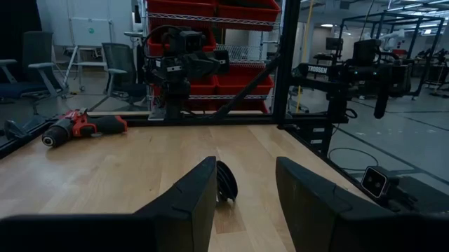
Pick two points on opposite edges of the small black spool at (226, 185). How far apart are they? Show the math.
Physical size ≈ 5.3 cm
Edge pixels: (226, 165), (227, 198)
Size in the image = √((227 - 226)² + (198 - 165)²) = 33 px
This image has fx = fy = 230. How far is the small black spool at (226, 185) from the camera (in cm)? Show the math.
Depth = focal length × physical size / size in the image = 230 × 5.3 / 33 = 36.9 cm
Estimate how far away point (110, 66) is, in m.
3.018
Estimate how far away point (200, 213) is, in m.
0.070
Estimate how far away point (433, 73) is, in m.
4.591
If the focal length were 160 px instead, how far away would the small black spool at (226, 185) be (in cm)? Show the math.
Depth = focal length × physical size / size in the image = 160 × 5.3 / 33 = 25.7 cm
